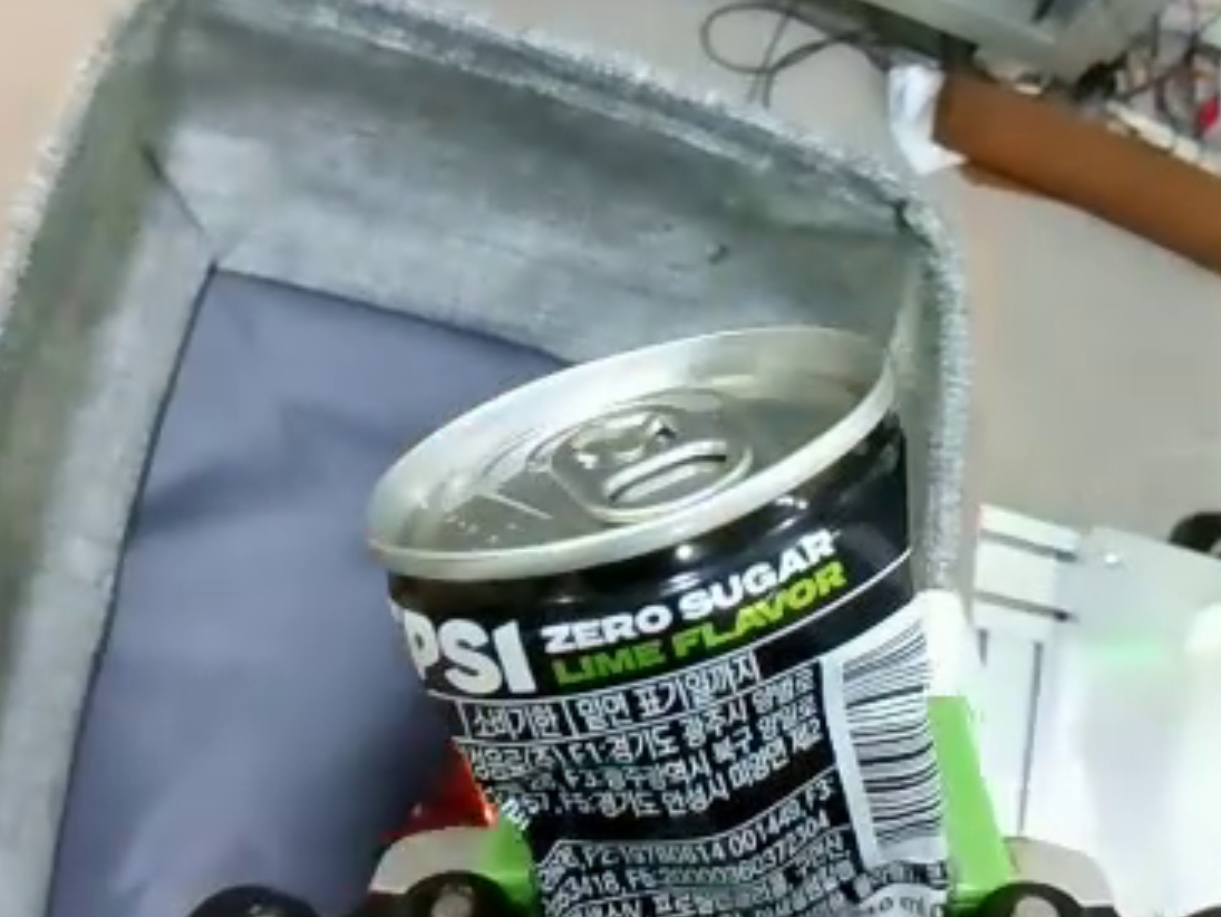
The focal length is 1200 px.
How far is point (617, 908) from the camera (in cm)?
11.0
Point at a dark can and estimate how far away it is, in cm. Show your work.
Pixel: (677, 724)
Opposite edges: (496, 807), (931, 734)
Size in the image = √((931 − 496)² + (807 − 734)²) = 441 px
Actual size ≈ 4.1 cm
Distance from the camera = focal length × actual size ÷ size in the image = 1200 × 4.1 ÷ 441 = 11.2 cm
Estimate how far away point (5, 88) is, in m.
0.370
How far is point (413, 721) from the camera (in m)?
0.308
